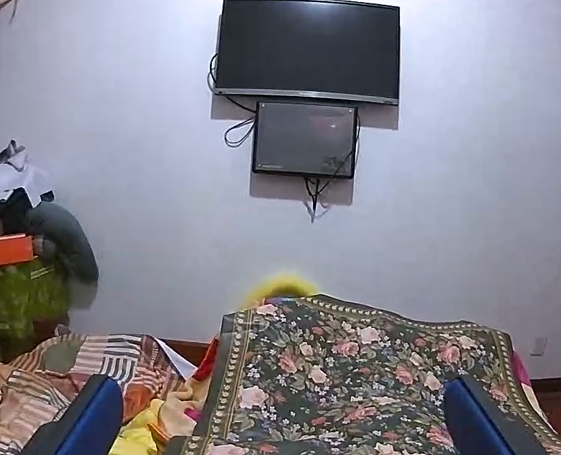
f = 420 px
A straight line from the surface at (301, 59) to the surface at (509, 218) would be 1.1 meters long.
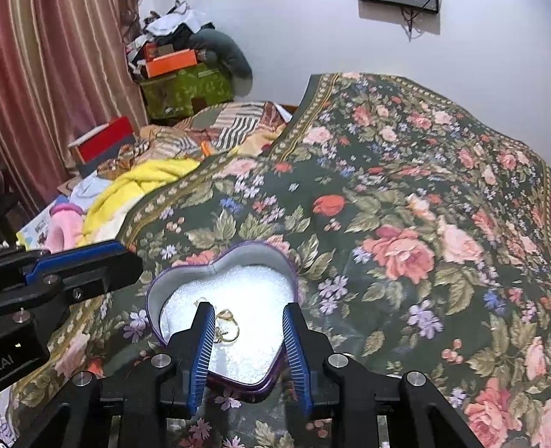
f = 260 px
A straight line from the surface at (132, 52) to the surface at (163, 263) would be 1.8 meters long.
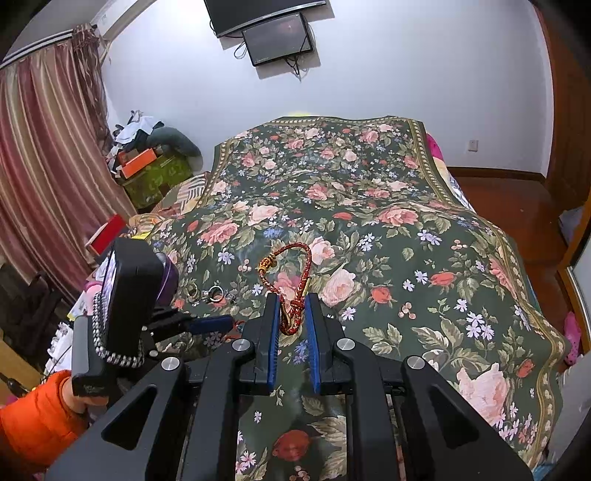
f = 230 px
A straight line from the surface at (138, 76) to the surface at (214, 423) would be 2.3 meters long.
